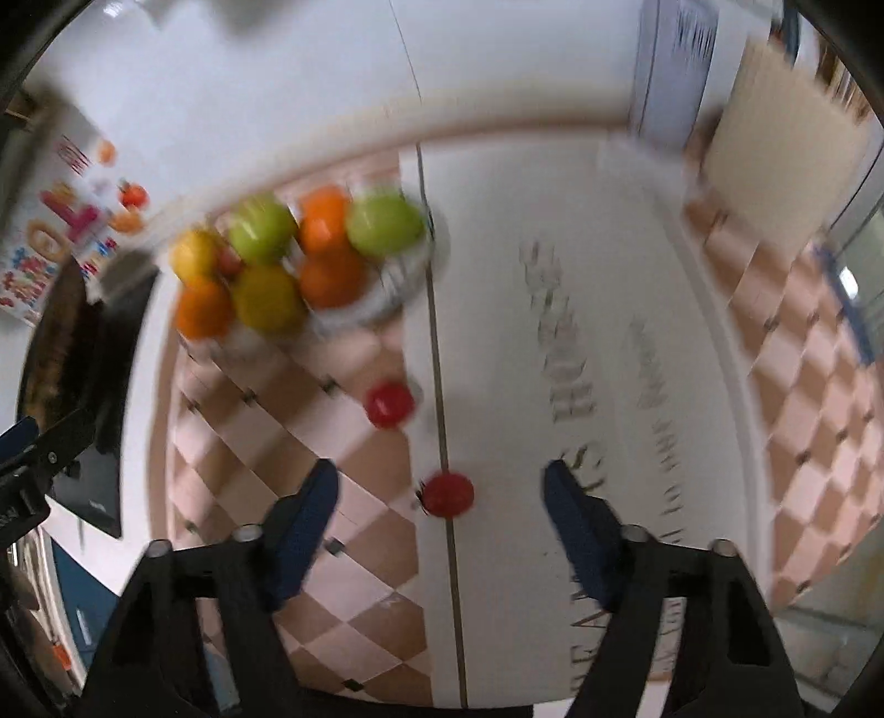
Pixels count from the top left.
Query: Between the bowl near <398, 281> and the small red fruit near <449, 494>, which is at greater depth?
Result: the bowl
Query: How wide do my fingers need to spread to hold the small red fruit near <449, 494>?
Result: 0.032 metres
Query: What's the spatial distance between the bowl near <398, 281> and the small red fruit near <449, 494>?
Result: 0.154 metres
